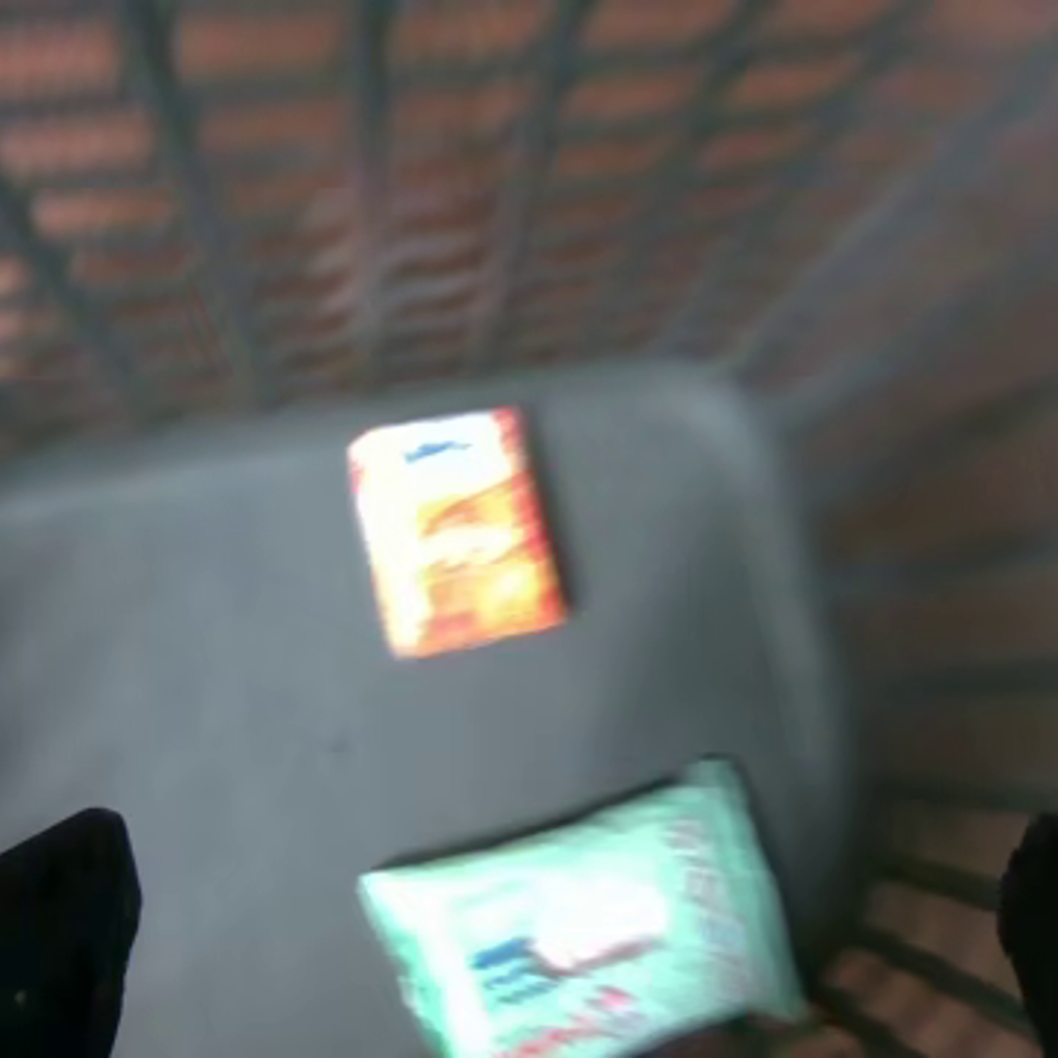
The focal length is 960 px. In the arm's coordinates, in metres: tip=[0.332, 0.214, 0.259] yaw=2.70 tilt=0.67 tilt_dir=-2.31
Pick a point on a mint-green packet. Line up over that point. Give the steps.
Mint-green packet: at (589, 938)
Spot straight below the gripper: (400, 747)
Offset right in the image ~ 0.060 m
Offset up in the image ~ -0.059 m
Image right, in the arm's axes = (cos(yaw), sin(yaw)) = (cos(2.70), sin(2.70)) = (-0.904, 0.427)
Image up, in the arm's axes = (-sin(yaw), cos(yaw)) = (-0.427, -0.904)
Move = offset right * image right + offset up * image up = 0.060 * (-0.904, 0.427) + (-0.059) * (-0.427, -0.904) = (-0.029, 0.079) m
Goal = tip + move = (0.332, 0.214) + (-0.029, 0.079) = (0.303, 0.293) m
Distance to move = sqrt((-0.029)**2 + 0.079**2) = 0.084 m
Already lined up (within 0.02 m)? 0.084 >= 0.02, so no
